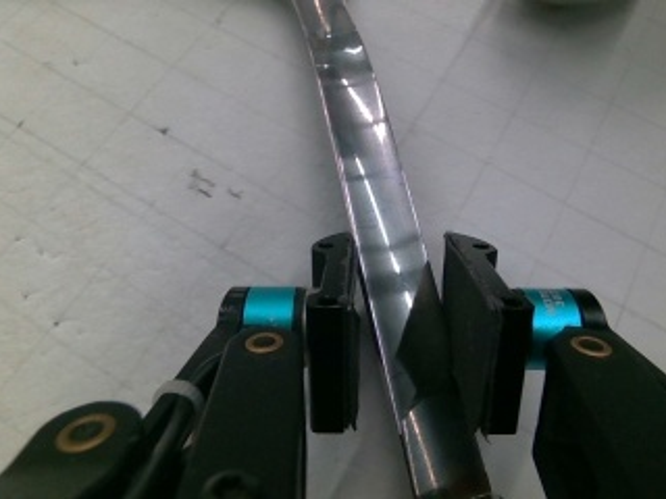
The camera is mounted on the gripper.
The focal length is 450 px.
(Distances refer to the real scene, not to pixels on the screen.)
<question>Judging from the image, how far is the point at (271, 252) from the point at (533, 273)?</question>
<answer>distance from the point at (271, 252) to the point at (533, 273) is roughly 3 inches</answer>
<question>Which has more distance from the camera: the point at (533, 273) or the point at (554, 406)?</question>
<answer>Between the point at (533, 273) and the point at (554, 406), the one that lies farther from the camera is the point at (533, 273).</answer>
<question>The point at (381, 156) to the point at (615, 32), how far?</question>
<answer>The distance of the point at (381, 156) from the point at (615, 32) is about 4 inches.</answer>
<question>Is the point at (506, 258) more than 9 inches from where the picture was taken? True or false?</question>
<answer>False</answer>
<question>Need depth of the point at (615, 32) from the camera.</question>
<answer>The depth of the point at (615, 32) is 6 inches.</answer>
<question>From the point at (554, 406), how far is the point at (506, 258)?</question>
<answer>The 3D distance between the point at (554, 406) and the point at (506, 258) comes to 2 inches.</answer>
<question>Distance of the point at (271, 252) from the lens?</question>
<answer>Seen from the camera, the point at (271, 252) lies at a depth of 5 inches.</answer>
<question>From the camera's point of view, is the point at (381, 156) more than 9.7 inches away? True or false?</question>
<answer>False</answer>
